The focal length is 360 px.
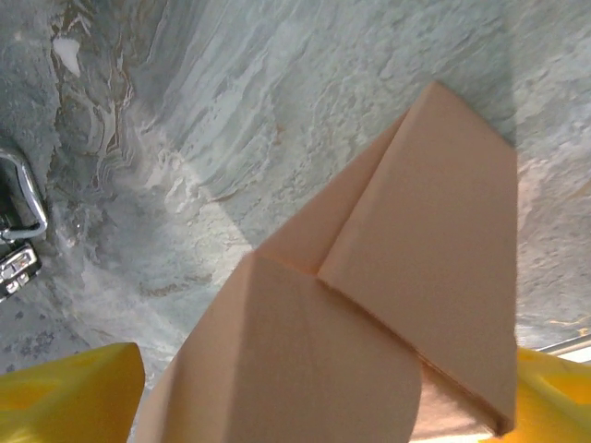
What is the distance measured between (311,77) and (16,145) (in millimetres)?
260

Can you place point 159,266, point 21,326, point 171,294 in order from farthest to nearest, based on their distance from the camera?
point 21,326, point 171,294, point 159,266

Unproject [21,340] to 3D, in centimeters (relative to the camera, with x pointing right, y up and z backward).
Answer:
(-44.6, -19.2, -57.9)

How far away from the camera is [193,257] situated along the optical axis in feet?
0.878

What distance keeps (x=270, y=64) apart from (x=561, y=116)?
0.107 meters

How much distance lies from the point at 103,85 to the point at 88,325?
418 mm

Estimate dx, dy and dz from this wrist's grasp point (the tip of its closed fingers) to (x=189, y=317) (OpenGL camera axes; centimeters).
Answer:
(-10.2, -5.5, -24.5)

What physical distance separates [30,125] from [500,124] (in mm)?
290

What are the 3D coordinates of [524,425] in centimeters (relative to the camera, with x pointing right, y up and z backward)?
(4.3, -3.9, -6.8)

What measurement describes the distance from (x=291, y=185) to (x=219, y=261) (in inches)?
3.97

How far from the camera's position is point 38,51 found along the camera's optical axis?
20.1 centimetres

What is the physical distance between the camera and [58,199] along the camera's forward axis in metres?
0.303

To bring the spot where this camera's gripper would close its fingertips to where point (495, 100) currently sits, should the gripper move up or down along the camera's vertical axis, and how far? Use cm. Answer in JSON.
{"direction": "up", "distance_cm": 7.7}

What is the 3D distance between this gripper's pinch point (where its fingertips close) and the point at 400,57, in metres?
0.105

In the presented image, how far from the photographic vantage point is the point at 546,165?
0.416 ft

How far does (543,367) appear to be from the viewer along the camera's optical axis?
0.073 m

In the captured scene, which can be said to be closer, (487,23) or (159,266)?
(487,23)

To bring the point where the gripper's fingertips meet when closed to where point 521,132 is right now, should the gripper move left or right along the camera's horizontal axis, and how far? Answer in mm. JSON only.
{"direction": "right", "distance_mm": 77}

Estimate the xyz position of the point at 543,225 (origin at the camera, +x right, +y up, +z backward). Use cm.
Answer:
(9.7, -0.1, -14.1)

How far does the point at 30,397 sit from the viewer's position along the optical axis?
0.236ft

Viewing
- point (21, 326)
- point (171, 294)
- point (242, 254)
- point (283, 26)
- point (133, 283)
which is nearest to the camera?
point (283, 26)

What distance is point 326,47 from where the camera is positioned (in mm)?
134

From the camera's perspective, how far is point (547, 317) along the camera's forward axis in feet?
0.545

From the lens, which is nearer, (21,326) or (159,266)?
(159,266)

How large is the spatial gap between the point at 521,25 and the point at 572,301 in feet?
0.388

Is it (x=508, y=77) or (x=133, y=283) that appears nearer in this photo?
(x=508, y=77)

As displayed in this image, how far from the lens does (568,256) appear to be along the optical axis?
0.473ft
